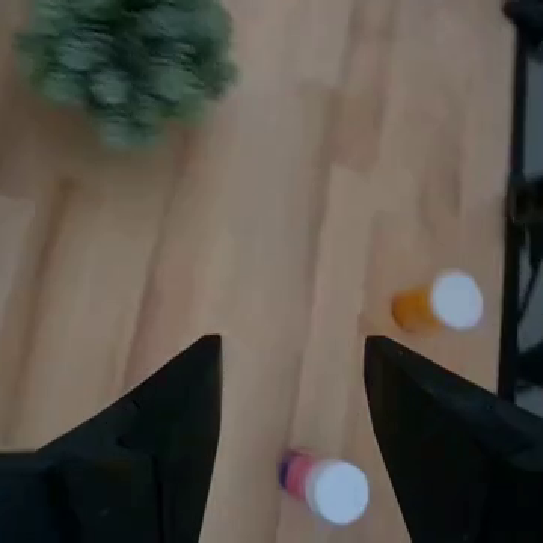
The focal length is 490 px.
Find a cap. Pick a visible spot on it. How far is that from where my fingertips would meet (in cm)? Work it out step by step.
Where the fingertips would meet: at (300, 361), depth ≈ 11.0 cm
Cap: at (337, 490), depth ≈ 31.4 cm
Ahead = object depth - fingertip depth = 31.4 - 11.0 = 20.4 cm
Right of the fingertips ≈ 4.3 cm
Down from the fingertips ≈ 11.9 cm
Distance = sqrt(ahead^2 + right^2 + down^2) = sqrt(20.4^2 + 4.3^2 + 11.9^2) = 24.0 cm
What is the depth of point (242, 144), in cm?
42.9
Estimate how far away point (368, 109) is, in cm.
47.5
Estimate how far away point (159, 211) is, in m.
0.396
